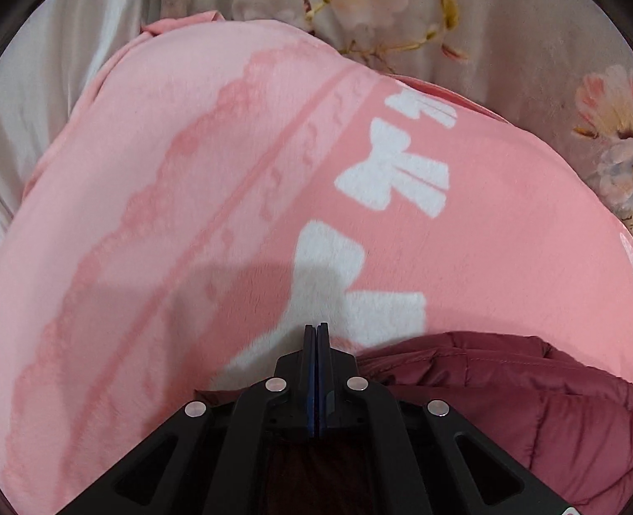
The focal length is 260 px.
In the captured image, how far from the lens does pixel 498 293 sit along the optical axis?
15.4 centimetres

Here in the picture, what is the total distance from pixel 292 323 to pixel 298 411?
62mm

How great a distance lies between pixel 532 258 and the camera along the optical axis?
6.89 inches

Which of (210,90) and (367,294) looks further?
(210,90)

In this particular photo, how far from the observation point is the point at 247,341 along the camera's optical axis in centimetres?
11.5

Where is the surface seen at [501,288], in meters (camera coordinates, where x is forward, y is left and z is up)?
(0.157, -0.140, -0.021)

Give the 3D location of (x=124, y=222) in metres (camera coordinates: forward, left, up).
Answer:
(0.141, 0.133, 0.026)

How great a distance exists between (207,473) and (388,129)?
0.269 m

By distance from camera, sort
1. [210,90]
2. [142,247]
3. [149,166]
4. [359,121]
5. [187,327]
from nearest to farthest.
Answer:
[187,327] < [142,247] < [149,166] < [210,90] < [359,121]

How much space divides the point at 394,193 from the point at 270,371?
0.150 meters

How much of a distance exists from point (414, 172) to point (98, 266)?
25.3 centimetres

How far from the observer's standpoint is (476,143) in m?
0.239

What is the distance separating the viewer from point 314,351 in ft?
0.307

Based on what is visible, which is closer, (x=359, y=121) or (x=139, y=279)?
(x=139, y=279)

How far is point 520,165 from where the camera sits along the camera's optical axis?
0.232m

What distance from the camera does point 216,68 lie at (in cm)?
18.4

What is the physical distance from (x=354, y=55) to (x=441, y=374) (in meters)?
0.451

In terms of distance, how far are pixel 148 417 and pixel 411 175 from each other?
244mm

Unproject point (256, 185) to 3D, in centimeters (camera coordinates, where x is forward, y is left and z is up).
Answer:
(16.8, 4.1, 4.9)

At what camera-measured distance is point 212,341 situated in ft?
0.369

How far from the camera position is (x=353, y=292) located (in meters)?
0.137

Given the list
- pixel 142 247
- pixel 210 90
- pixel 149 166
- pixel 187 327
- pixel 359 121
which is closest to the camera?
pixel 187 327

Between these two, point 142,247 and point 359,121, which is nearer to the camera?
point 142,247
